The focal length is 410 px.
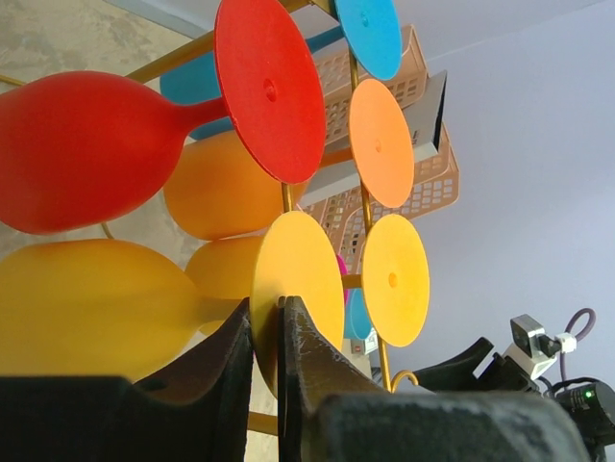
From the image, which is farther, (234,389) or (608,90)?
(608,90)

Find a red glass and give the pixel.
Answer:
[65, 149]

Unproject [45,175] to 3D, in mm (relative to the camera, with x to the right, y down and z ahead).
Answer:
(-122, -26, 188)

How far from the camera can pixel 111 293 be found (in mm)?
180

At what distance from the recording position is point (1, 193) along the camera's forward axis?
199 millimetres

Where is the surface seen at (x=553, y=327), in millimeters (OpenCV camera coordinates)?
(508, 200, 861)

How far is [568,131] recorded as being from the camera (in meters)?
0.827

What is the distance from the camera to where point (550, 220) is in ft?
2.800

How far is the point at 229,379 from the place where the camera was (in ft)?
0.264

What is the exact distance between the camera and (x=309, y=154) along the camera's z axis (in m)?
0.173

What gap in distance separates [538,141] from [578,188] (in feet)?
0.393

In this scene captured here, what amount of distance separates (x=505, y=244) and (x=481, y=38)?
17.26 inches

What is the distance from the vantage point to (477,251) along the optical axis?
3.049 feet

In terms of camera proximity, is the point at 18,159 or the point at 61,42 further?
the point at 61,42

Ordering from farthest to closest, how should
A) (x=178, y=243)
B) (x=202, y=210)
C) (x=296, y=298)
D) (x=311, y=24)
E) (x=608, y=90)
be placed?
(x=608, y=90)
(x=178, y=243)
(x=202, y=210)
(x=311, y=24)
(x=296, y=298)

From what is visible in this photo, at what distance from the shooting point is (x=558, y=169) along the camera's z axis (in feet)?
2.756

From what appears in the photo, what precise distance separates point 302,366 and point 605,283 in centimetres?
93.4

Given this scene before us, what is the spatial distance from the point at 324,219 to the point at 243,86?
715 mm
